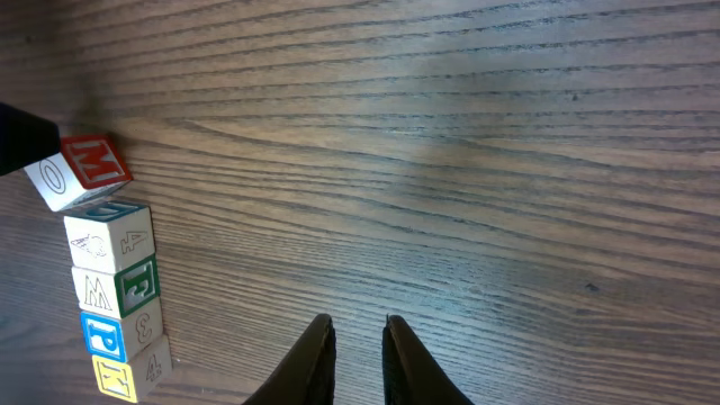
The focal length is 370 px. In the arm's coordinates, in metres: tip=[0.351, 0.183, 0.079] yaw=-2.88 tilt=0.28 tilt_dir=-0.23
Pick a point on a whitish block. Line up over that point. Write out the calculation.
Whitish block: pixel (128, 380)
Spot straight below the gripper: (402, 223)
Error right in the image ≈ -0.159 m
Error up in the image ≈ -0.108 m
Image right, in the arm's axes = (cos(yaw), sin(yaw)) = (cos(-2.88), sin(-2.88)) = (-0.966, -0.259)
Image up, in the arm's axes = (-sin(yaw), cos(yaw)) = (0.259, -0.966)
Move = error right · image right + error up · image up = -0.159 · (-0.966, -0.259) + (-0.108) · (0.259, -0.966) = (0.126, 0.146) m
Goal = tip + move = (0.351, 0.183) + (0.126, 0.146) = (0.477, 0.329) m
Length of the move = √(0.126² + 0.146²) = 0.193 m
Lined up already (within 0.02 m)? 0.193 ≥ 0.02, so no
